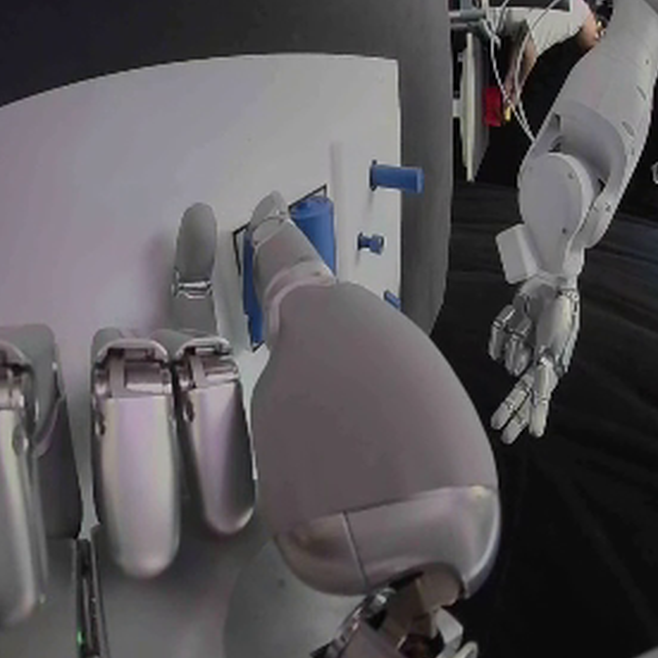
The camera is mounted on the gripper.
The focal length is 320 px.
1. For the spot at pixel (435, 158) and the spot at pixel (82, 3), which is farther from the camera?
spot at pixel (435, 158)
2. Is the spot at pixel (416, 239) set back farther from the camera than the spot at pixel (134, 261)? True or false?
true
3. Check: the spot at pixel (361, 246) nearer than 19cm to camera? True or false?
false
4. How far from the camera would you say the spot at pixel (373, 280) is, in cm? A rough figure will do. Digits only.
32
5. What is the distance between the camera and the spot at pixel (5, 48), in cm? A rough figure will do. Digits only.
5
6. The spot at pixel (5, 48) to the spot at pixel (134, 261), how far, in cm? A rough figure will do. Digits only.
8
